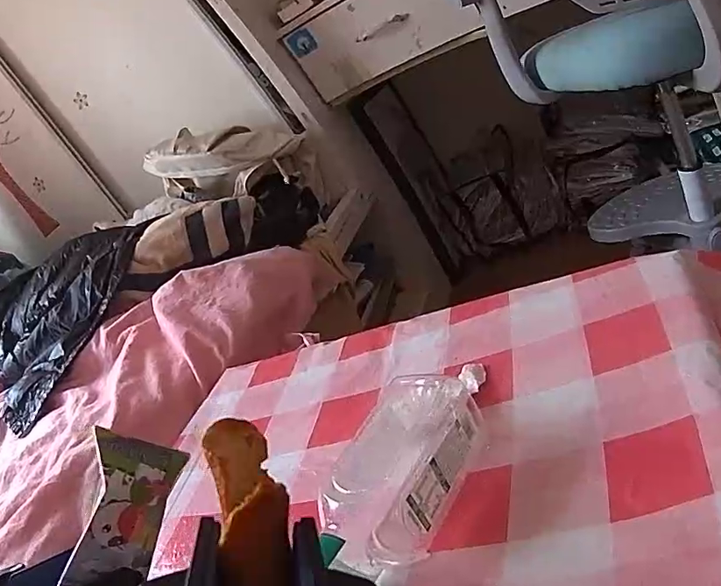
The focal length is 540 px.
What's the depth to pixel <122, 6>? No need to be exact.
107cm
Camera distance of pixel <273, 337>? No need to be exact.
69cm
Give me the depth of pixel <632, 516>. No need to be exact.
22cm
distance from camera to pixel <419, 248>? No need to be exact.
137cm
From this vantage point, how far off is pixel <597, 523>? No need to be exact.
23cm
